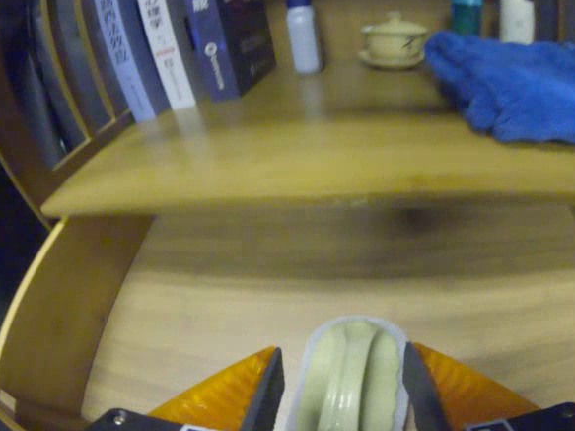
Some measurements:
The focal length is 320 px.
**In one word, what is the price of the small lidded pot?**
Unknown

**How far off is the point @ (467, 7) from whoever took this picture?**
Somewhere near 9.7 in.

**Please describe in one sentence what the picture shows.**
A gripper with orange and black fingers is positioned around a pale object with a rounded end, below a wooden shelf holding books, bottles, a small lidded pot and a blue cloth.

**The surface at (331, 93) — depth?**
11.8 in from the camera.

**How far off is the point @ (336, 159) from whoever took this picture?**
Approximately 7.7 in.

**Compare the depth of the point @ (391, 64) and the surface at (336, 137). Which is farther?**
I think the point @ (391, 64).

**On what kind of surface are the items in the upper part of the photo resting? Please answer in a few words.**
A wooden shelf.

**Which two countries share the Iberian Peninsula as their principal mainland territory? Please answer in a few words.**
Spain and Portugal.

